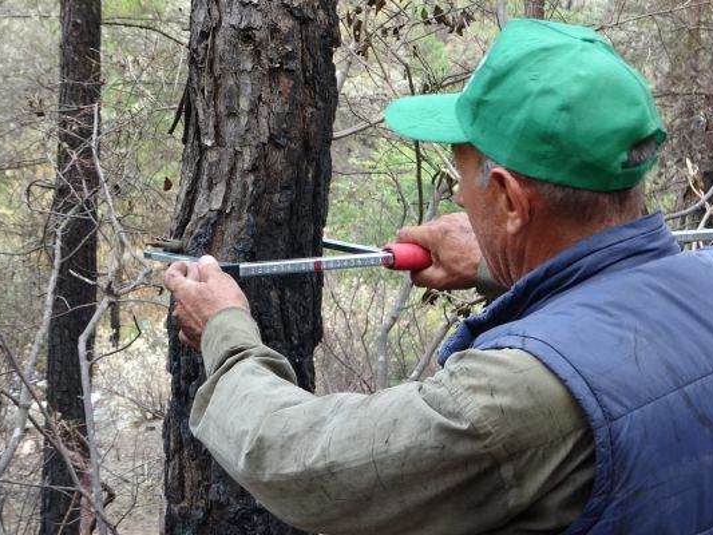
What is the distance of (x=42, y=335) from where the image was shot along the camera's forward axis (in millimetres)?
4324

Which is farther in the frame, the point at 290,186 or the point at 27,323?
the point at 27,323

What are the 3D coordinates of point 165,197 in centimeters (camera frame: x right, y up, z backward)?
(-175, 64, -972)

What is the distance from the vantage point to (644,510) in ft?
4.74

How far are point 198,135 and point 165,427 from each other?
831 millimetres

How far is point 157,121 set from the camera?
10.3 metres

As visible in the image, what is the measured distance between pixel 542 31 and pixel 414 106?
1.11ft

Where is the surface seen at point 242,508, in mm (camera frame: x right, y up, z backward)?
(-309, -657, -2875)

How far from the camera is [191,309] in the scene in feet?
6.65

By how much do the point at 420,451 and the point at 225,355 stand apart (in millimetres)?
499

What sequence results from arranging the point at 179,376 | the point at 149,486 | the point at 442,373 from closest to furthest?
1. the point at 442,373
2. the point at 179,376
3. the point at 149,486

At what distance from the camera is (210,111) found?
2850 millimetres

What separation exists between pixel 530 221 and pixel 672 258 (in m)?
0.23

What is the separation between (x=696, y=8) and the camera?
12862 mm

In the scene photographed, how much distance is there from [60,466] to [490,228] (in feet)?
26.9

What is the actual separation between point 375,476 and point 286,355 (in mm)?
1431

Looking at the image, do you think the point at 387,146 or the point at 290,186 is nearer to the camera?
the point at 290,186

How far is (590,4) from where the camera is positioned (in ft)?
48.1

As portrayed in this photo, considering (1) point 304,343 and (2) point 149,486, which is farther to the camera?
(2) point 149,486

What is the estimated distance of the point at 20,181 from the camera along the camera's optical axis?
596 inches

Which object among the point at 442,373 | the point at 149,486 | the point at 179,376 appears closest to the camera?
the point at 442,373

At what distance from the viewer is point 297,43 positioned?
2.86m

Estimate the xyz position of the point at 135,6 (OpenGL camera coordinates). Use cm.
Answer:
(-256, 304, -1230)
